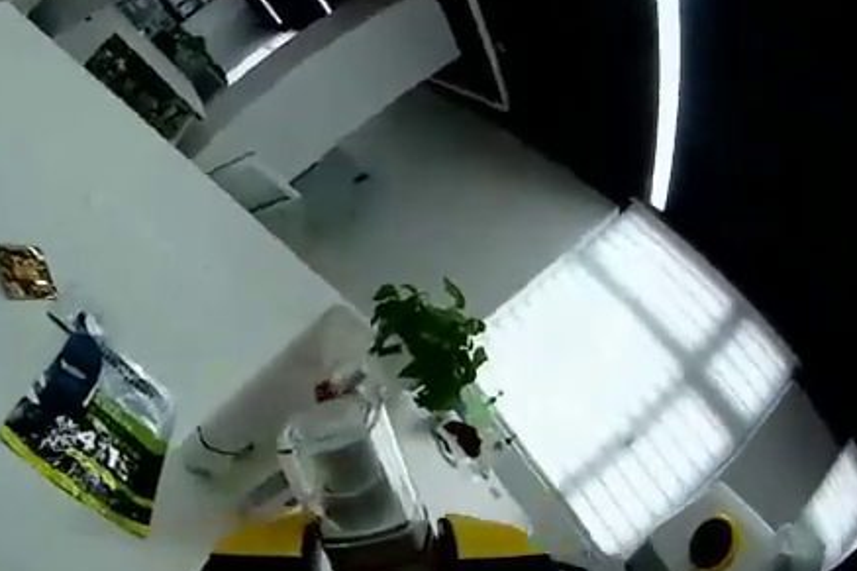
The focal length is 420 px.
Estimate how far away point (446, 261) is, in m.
2.961
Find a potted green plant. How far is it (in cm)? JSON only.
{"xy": [434, 336], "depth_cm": 106.7}
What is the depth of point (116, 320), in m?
0.346
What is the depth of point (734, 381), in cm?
190.3
